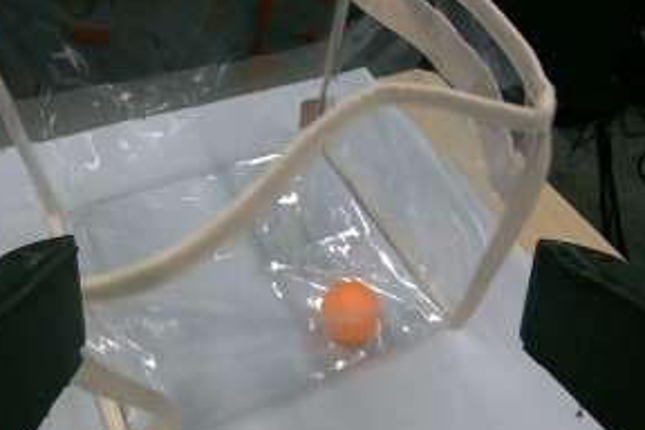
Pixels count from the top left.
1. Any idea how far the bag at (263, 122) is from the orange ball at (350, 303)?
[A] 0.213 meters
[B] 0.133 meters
A
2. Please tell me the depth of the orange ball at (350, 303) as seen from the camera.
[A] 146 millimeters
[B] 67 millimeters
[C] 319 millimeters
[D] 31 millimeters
C
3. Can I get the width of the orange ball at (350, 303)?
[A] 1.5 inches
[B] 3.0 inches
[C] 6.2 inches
A
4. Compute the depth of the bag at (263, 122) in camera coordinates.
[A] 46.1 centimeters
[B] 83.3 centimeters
A
